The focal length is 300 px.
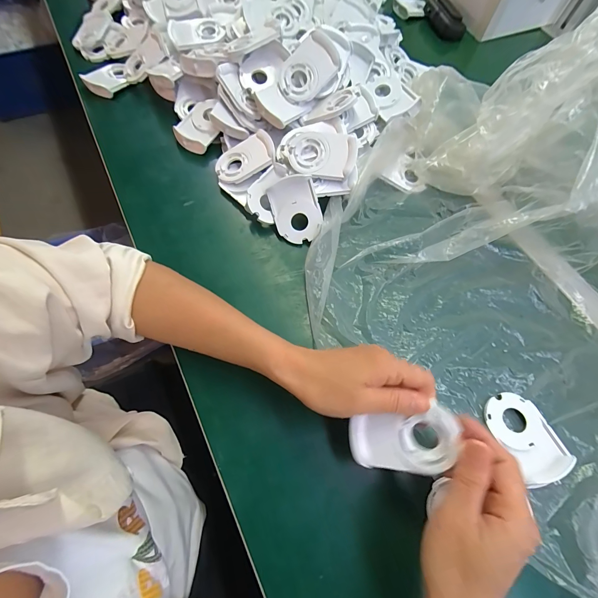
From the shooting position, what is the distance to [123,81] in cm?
46.8

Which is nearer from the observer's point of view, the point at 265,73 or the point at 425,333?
the point at 425,333

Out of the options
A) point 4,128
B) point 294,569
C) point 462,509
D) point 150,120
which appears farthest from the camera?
point 4,128

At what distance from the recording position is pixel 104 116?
0.463 m

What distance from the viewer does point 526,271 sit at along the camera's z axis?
38.1 cm

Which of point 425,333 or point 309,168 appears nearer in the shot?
point 425,333

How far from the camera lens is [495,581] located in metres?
0.192

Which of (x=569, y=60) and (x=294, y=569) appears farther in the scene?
(x=569, y=60)

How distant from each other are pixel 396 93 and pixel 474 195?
183mm

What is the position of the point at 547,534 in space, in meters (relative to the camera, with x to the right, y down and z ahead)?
(0.224, 0.212, 0.274)

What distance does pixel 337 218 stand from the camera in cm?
36.9

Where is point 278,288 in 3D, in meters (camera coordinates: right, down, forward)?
(-0.024, -0.012, 0.363)

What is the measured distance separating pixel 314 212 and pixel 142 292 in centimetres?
21.7

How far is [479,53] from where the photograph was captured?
65.4 cm

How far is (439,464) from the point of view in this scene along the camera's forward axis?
0.762 feet

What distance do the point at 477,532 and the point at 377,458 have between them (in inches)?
3.04

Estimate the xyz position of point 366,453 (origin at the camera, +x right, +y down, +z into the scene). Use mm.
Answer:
(57, 130, 256)

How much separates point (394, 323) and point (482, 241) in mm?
142

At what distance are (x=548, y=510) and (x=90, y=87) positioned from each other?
76.8cm

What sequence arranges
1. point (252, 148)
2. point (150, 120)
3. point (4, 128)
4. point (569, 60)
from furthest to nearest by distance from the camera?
1. point (4, 128)
2. point (150, 120)
3. point (252, 148)
4. point (569, 60)

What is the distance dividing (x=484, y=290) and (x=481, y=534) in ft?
0.856

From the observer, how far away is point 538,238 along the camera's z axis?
353mm

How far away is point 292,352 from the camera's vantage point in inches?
10.36
